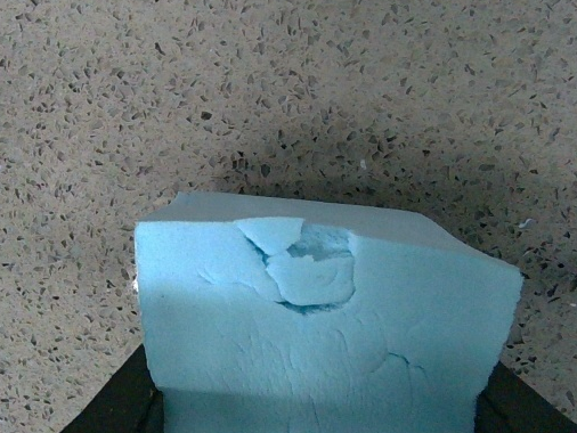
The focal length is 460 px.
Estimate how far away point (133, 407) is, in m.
0.07
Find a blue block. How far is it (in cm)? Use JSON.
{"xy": [325, 340], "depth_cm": 7.0}
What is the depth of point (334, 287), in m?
0.07
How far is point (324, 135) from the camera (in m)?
0.13
